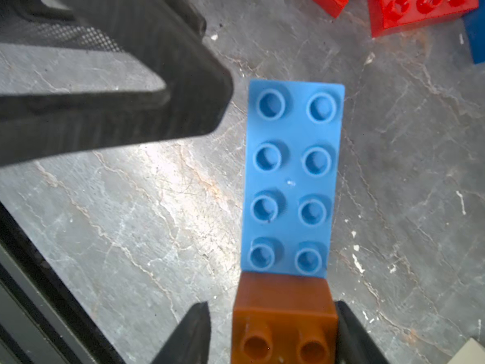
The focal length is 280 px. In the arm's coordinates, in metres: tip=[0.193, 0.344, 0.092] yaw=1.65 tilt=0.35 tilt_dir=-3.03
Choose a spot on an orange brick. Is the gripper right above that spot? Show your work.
Orange brick: pixel (285, 319)
Going straight down, the gripper lands at: (270, 316)
Error right in the image ≈ 0.005 m
Error up in the image ≈ 0.009 m
Image right, in the arm's axes = (cos(yaw), sin(yaw)) = (cos(1.65), sin(1.65)) = (-0.079, 0.997)
Image up, in the arm's axes = (-sin(yaw), cos(yaw)) = (-0.997, -0.079)
Move = error right · image right + error up · image up = 0.005 · (-0.079, 0.997) + 0.009 · (-0.997, -0.079) = (-0.009, 0.004) m
Goal = tip + move = (0.193, 0.344) + (-0.009, 0.004) = (0.184, 0.348) m
Length of the move = √((-0.009)² + 0.004²) = 0.010 m
Lined up (within 0.02 m)? 0.010 < 0.02, so yes
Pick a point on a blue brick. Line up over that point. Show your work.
Blue brick: pixel (293, 126)
Going straight down, the gripper lands at: (270, 316)
Error right in the image ≈ 0.007 m
Error up in the image ≈ 0.061 m
Image right, in the arm's axes = (cos(yaw), sin(yaw)) = (cos(1.65), sin(1.65)) = (-0.079, 0.997)
Image up, in the arm's axes = (-sin(yaw), cos(yaw)) = (-0.997, -0.079)
Move = error right · image right + error up · image up = 0.007 · (-0.079, 0.997) + 0.061 · (-0.997, -0.079) = (-0.061, 0.002) m
Goal = tip + move = (0.193, 0.344) + (-0.061, 0.002) = (0.132, 0.346) m
Length of the move = √((-0.061)² + 0.002²) = 0.061 m
Lined up to begin with (within 0.02 m)? 0.061 ≥ 0.02, so no
